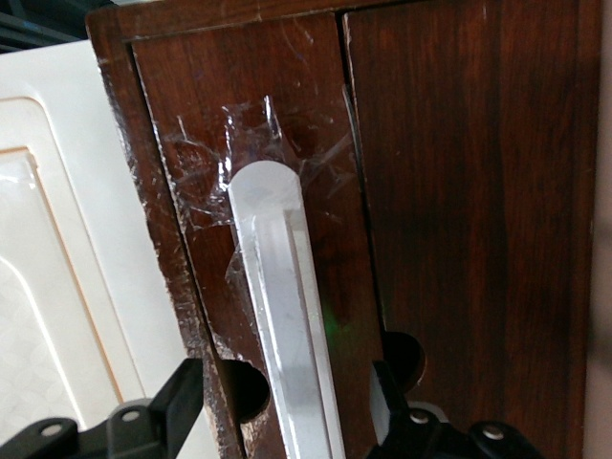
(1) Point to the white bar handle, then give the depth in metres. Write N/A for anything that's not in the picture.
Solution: (x=277, y=287), 0.135 m
